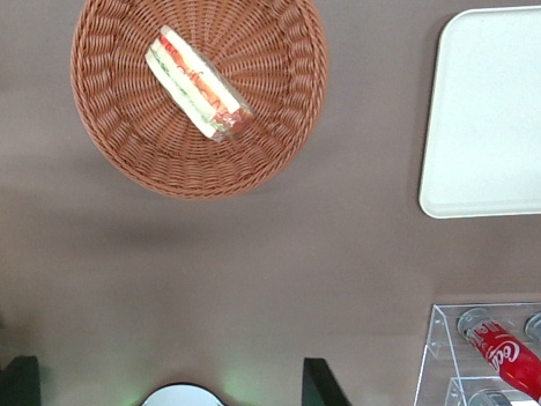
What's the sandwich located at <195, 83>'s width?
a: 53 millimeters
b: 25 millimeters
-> a
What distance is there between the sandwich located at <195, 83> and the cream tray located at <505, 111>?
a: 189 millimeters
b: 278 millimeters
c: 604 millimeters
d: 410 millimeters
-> d
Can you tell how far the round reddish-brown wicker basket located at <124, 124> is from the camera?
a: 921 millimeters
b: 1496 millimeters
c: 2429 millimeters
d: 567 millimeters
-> d
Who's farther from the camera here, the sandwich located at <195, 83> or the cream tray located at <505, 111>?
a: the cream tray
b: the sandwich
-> a
